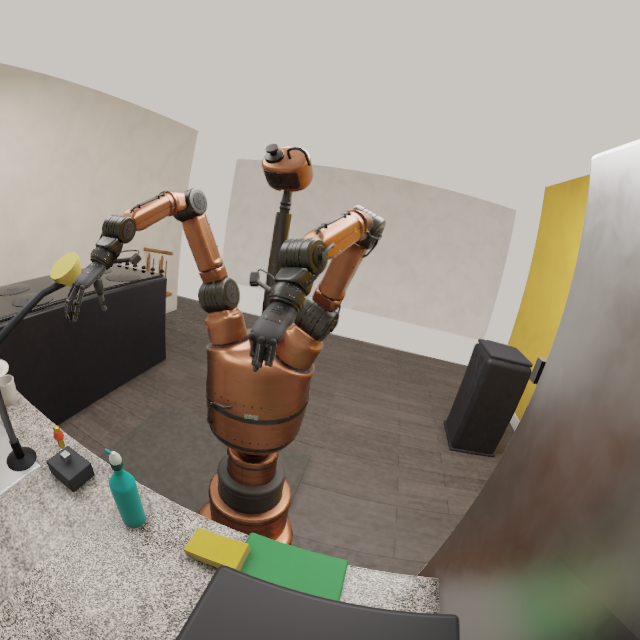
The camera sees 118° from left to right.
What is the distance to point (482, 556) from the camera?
0.445 meters

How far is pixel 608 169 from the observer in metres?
0.317

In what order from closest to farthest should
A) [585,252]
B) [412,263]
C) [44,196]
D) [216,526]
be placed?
[585,252], [216,526], [44,196], [412,263]

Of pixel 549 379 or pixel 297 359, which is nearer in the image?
pixel 549 379

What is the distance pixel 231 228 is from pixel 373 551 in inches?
274.26

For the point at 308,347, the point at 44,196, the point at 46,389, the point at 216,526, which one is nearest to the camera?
the point at 216,526

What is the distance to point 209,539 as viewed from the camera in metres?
0.584

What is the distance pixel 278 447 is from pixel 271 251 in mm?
667

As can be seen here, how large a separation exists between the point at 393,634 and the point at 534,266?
429.9cm

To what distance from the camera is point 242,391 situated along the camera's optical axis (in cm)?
91.2

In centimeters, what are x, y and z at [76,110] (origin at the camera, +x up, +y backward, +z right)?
(210.6, -193.4, -244.8)

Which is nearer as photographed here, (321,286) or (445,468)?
(321,286)

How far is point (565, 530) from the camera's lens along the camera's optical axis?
0.269m

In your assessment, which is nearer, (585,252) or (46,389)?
(585,252)

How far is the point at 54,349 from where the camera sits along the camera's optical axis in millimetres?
1693

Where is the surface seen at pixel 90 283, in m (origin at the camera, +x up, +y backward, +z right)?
(0.082, -0.562, -0.513)

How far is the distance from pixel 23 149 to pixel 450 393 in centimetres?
540.3

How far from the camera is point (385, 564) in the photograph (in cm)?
139.0

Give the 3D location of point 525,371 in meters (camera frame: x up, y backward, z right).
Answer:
(-0.435, -2.214, 1.737)

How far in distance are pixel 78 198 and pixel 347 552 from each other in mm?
3913

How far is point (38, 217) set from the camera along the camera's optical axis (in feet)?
6.580

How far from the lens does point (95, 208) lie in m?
2.707

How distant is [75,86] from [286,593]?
3.858 metres
